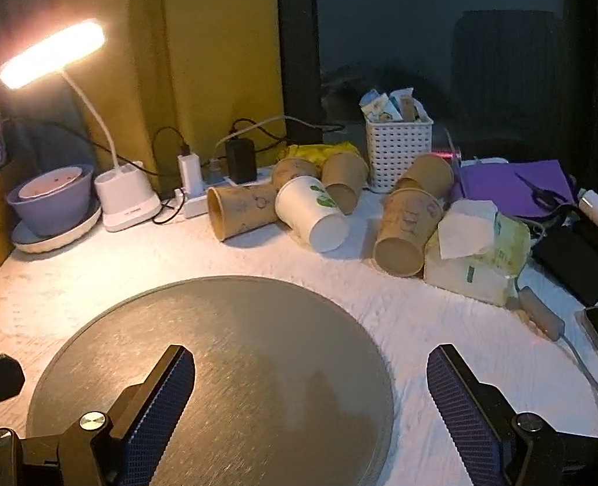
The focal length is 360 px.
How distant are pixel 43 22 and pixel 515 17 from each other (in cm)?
103.0

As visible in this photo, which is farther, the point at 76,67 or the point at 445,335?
the point at 76,67

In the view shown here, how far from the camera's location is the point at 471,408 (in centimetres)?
7.8

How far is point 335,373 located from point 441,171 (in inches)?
13.20

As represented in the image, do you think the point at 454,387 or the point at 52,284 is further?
the point at 52,284

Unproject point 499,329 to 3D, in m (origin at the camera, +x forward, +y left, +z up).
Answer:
(0.284, -0.183, -0.079)

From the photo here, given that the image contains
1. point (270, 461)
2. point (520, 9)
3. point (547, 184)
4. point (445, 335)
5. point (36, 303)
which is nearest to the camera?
point (270, 461)

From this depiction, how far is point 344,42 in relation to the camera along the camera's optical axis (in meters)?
0.614

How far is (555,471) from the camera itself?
49 millimetres

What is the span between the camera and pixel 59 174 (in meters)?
0.523

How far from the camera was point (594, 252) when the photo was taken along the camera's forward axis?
1.052ft

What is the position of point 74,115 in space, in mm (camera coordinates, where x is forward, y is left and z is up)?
(497, 385, 219)

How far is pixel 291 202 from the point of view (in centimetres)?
43.2

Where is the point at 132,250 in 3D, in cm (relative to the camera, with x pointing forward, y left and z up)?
(45.2, 22.6, -0.9)

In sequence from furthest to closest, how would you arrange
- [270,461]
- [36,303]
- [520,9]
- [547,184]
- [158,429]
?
[520,9], [547,184], [36,303], [270,461], [158,429]

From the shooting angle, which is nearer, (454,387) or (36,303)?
(454,387)

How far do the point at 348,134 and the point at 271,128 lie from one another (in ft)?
0.465

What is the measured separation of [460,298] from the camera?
1.070 feet

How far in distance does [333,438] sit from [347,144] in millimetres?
500

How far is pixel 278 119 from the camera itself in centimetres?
52.6

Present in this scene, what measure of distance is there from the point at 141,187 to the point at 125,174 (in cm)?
3.4

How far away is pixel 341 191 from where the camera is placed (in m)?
0.483

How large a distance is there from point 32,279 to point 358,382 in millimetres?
450
